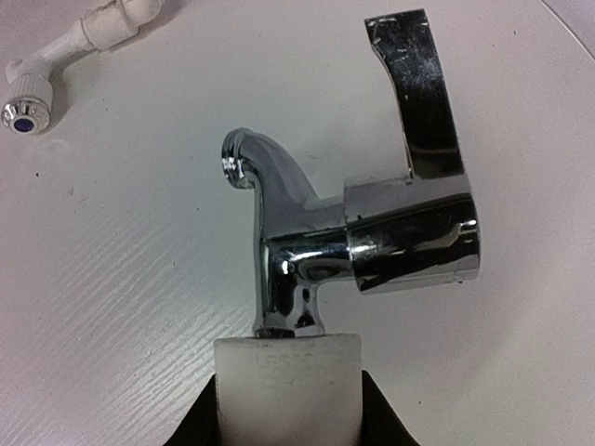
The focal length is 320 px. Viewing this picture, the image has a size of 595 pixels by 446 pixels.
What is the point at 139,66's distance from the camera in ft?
0.618

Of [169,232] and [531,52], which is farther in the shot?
[531,52]

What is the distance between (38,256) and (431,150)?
0.747 ft

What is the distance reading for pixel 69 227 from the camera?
0.171m

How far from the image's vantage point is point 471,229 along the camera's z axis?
0.065 m

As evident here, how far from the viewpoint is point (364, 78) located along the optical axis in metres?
0.187

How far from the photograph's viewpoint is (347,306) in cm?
16.6

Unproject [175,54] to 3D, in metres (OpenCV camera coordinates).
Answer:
(-0.079, -0.117, 0.190)

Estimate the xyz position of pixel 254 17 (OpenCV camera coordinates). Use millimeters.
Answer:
(-26, -147, 195)

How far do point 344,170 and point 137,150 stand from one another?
0.126 meters

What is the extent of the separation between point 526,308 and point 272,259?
0.188 m

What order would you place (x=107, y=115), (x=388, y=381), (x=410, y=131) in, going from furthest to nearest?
(x=107, y=115) > (x=388, y=381) > (x=410, y=131)

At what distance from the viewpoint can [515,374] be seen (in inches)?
6.24

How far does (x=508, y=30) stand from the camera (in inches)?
7.89

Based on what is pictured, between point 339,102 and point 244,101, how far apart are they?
58 millimetres

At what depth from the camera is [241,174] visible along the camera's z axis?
0.294 ft

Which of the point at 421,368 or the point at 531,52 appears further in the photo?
the point at 531,52

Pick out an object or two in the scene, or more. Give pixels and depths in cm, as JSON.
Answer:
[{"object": "short white plastic elbow fitting", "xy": [109, 25], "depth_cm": 16.5}, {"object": "lever handle", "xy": [307, 252], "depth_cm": 7.3}]
